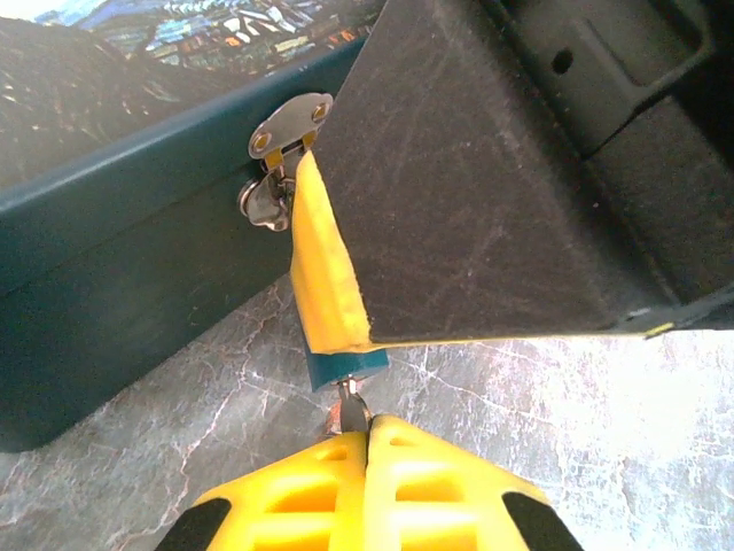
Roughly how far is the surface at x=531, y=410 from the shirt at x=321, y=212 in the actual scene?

I don't see the shirt anywhere in the frame.

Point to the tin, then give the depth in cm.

x=115, y=264, 8.4 centimetres

